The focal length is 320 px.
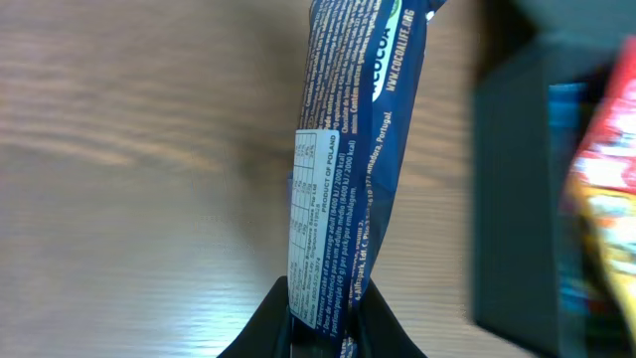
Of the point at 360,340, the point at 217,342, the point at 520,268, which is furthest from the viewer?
the point at 217,342

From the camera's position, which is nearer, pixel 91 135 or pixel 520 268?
pixel 520 268

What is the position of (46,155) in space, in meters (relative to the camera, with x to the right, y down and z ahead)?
(-0.180, -0.016, 0.209)

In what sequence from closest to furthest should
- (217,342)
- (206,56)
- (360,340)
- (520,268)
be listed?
(360,340) < (520,268) < (217,342) < (206,56)

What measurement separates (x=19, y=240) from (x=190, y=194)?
0.105m

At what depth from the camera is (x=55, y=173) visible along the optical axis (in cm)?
20.9

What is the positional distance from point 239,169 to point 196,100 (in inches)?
2.31

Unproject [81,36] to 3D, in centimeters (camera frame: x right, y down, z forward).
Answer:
(-16.7, -10.0, 22.4)

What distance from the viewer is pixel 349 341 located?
6.8 cm

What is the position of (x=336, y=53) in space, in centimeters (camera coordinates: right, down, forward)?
(0.3, -2.7, 6.9)

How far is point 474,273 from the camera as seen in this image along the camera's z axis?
0.779 ft

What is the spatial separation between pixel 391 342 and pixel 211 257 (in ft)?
0.597

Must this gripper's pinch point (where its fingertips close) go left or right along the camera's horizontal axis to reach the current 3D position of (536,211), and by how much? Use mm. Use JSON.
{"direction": "right", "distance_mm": 123}

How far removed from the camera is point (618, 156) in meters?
0.210

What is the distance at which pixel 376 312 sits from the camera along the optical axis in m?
0.069

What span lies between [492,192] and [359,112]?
0.194 metres

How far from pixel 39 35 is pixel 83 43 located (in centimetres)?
2.8

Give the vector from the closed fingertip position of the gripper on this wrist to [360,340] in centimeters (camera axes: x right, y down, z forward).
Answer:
(0.9, 0.0, -2.8)

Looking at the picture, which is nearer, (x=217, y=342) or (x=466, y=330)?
(x=217, y=342)

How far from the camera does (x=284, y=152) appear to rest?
0.235 metres

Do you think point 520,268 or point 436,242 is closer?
point 520,268

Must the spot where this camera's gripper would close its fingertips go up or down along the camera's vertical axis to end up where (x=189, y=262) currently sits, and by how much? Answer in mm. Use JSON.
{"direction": "down", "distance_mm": 21}

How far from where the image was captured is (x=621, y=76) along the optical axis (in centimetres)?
19.6

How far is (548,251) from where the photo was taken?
0.169 m

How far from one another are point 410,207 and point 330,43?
0.192 meters

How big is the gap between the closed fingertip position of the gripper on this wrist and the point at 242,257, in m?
0.136

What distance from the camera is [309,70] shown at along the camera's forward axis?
76mm
